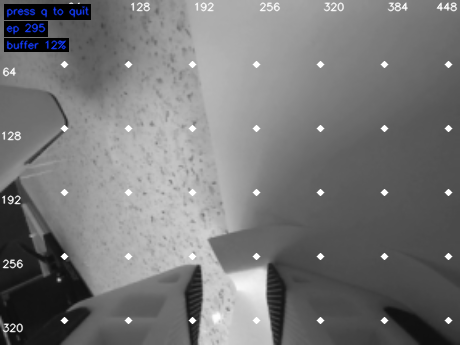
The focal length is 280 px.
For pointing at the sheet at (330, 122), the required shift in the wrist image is up.
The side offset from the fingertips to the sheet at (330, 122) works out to 22 mm to the right.
